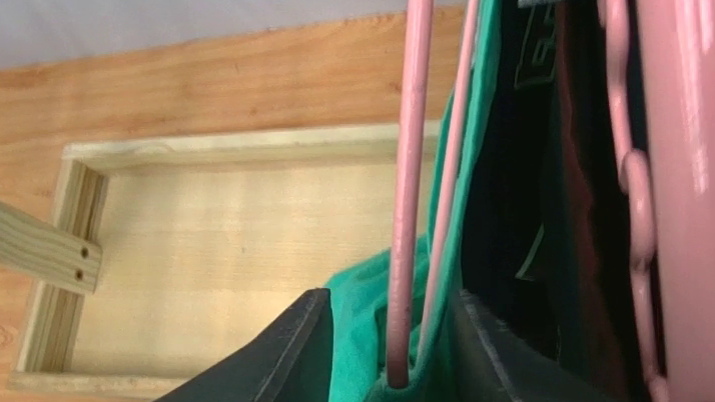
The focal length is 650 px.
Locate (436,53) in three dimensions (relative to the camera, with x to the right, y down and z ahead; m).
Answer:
(0.078, -0.143, 0.631)

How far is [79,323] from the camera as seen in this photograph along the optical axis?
2.062ft

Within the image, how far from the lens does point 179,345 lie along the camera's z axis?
59.0cm

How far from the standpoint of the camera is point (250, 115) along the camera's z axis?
0.668m

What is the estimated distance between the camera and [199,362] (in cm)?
57.8

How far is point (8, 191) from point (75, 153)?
13.3 centimetres

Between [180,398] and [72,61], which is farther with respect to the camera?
[72,61]

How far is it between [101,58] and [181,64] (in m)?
0.107

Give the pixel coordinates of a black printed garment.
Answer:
(543, 171)

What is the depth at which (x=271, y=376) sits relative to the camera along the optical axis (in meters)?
0.093

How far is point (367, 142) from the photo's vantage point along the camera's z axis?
1.863 feet

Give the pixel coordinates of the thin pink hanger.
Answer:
(414, 98)

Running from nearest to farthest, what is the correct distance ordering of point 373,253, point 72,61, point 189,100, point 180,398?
point 180,398
point 373,253
point 189,100
point 72,61

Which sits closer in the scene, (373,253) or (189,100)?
(373,253)

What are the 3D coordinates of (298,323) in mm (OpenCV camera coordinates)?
(-10, 22, 118)

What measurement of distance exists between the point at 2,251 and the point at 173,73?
0.270 m

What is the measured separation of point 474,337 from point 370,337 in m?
0.331

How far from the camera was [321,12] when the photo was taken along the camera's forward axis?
26.43 inches

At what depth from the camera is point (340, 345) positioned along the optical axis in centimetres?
43.9
